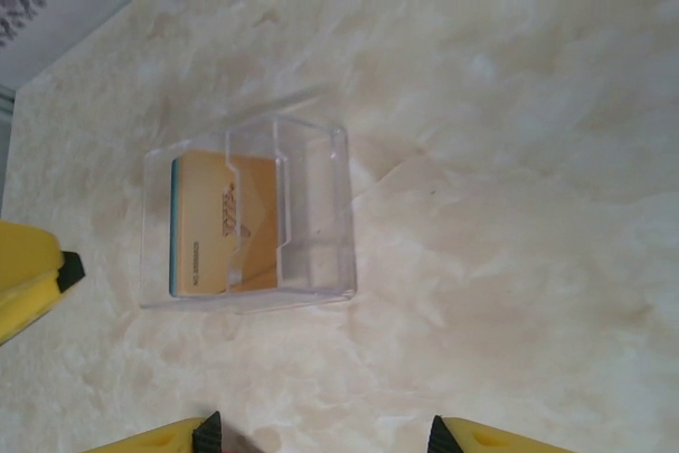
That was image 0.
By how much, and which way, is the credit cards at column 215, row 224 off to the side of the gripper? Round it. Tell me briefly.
Looks like 6 cm to the left.
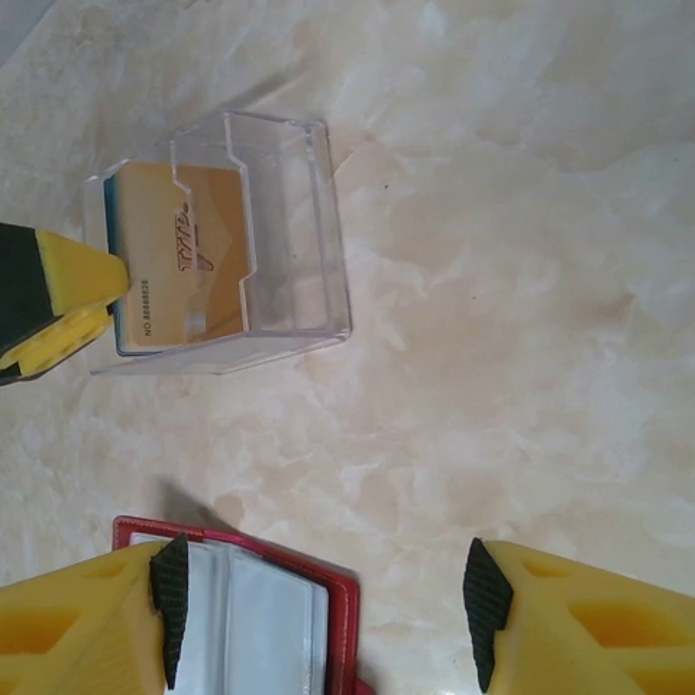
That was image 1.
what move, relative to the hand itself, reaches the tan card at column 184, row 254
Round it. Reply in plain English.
6 cm to the left, 0 cm up and 19 cm forward to reach the tan card at column 184, row 254.
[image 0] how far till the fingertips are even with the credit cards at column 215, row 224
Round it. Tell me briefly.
I'd say 16 cm.
